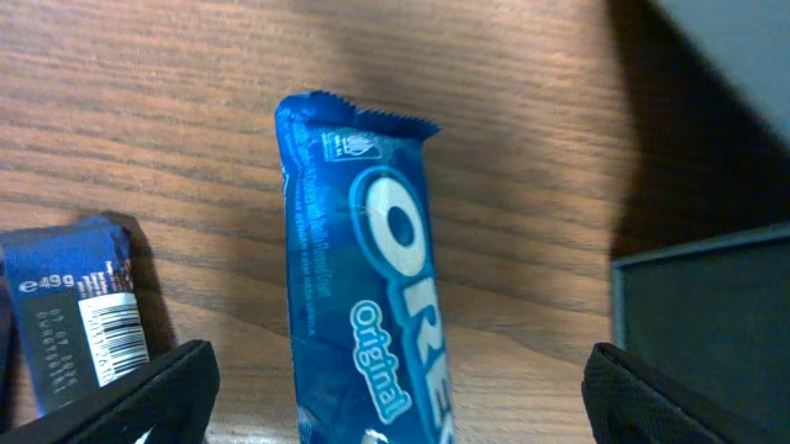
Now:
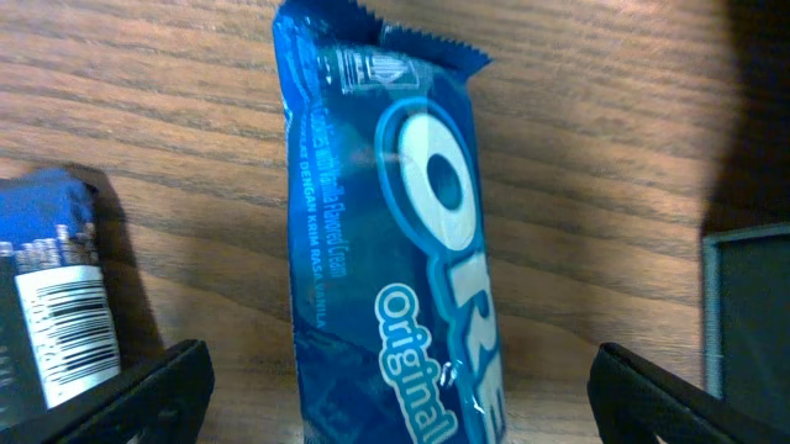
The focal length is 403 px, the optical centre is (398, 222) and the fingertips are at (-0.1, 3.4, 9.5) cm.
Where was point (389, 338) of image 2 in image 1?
[361, 339]
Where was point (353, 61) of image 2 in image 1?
[334, 140]
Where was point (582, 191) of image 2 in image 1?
[516, 227]
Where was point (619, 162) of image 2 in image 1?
[544, 203]
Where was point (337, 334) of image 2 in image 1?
[323, 338]
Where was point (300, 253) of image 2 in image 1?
[295, 280]
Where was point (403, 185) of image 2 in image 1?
[369, 229]
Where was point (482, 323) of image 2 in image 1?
[430, 329]
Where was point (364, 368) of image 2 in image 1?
[342, 360]
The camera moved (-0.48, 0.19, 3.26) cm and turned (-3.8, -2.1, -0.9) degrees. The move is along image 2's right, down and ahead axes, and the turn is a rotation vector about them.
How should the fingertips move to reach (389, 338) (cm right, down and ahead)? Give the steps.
In image 1: (361, 339)
Lens distortion: small
With the camera's turn undone = (361, 339) rotated by (3.8, 2.1, 0.9) degrees = (375, 310)
Parallax in y = 310 - 338 = -28 px
Pixels from centre = 310 - 222 = 88 px
Depth = (focal length * move down - pixels from centre * move ahead) / parallax = (403 * 0.19 - 88 * 3.26) / (-28) = (76.57 - 286.88) / (-28) = -210.31 / (-28) = 7.5 cm
Right of the camera = (x - centre x) * depth / focal length = (389 - 398) * 7.5 / 403 = -0.2 cm
Down from the camera = (y - centre y) * depth / focal length = (338 - 222) * 7.5 / 403 = 2.2 cm
Offset = (right, down, depth) - fingertips = (-0.2, 2.2, 7.5) - (-0.1, 3.4, 9.5) = (-0.1, -1.2, -2.0) cm
If I closed now, would that point be between the fingertips? no
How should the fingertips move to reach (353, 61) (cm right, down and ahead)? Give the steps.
In image 1: (334, 140)
Lens distortion: small
With the camera's turn undone = (334, 140) rotated by (3.8, 2.1, 0.9) degrees = (350, 111)
Parallax in y = 111 - 61 = 50 px
Pixels from centre = 111 - 222 = -111 px
Depth = (focal length * move down - pixels from centre * move ahead) / parallax = (403 * 0.19 - (-111) * 3.26) / 50 = (76.57 - (-361.86)) / 50 = 438.43 / 50 = 8.8 cm
Right of the camera = (x - centre x) * depth / focal length = (353 - 398) * 8.8 / 403 = -1.0 cm
Down from the camera = (y - centre y) * depth / focal length = (61 - 222) * 8.8 / 403 = -3.5 cm
Offset = (right, down, depth) - fingertips = (-1.0, -3.5, 8.8) - (-0.1, 3.4, 9.5) = (-0.9, -6.9, -0.7) cm
If I closed now, would that point be between the fingertips? no
